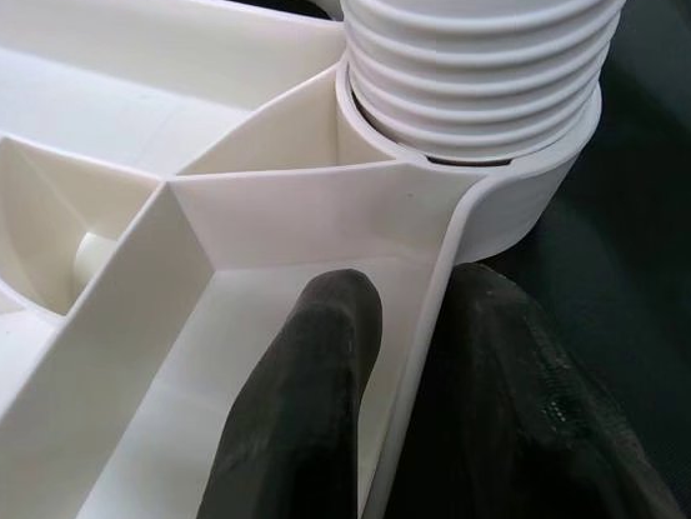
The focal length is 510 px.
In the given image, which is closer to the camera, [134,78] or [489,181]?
[489,181]

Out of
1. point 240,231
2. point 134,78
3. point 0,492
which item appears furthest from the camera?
point 134,78

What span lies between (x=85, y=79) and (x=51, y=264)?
0.294ft

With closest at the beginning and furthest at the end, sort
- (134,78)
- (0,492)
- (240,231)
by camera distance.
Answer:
1. (0,492)
2. (240,231)
3. (134,78)

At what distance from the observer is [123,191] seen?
4.95 inches

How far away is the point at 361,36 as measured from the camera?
0.09 metres

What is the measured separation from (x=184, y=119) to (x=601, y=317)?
0.455 ft

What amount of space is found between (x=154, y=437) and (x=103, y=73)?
13.6 centimetres

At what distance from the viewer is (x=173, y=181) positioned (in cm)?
11.4

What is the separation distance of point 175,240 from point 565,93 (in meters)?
0.09

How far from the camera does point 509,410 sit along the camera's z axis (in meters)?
0.06

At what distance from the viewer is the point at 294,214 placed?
4.60 inches

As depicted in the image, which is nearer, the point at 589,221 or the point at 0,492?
the point at 0,492

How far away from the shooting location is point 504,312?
7.2 centimetres

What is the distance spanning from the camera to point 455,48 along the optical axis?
0.251 ft

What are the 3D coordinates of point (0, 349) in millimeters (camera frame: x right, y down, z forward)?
(-89, 23, 133)

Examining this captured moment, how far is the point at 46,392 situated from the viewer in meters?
0.10

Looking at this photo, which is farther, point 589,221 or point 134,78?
point 134,78

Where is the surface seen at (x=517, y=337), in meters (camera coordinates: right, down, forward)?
(0.023, 0.010, 0.067)

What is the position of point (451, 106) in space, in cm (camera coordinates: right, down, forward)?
(1.8, -2.6, 8.6)

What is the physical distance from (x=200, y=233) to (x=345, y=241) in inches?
1.45

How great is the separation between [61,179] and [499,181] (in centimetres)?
10.8

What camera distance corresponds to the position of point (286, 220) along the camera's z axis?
0.12 m
